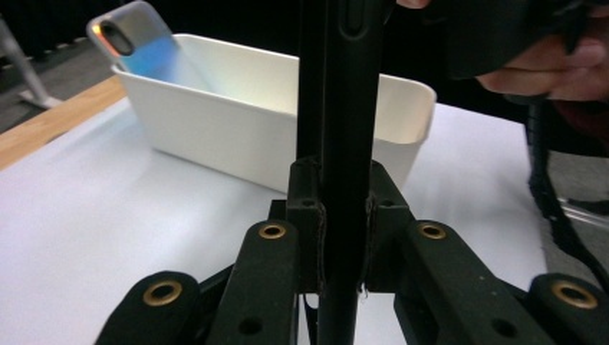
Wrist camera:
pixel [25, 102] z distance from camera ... 149.4 centimeters
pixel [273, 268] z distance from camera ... 6.1 centimeters
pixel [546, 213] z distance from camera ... 29.2 centimeters
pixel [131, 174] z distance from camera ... 31.2 centimeters
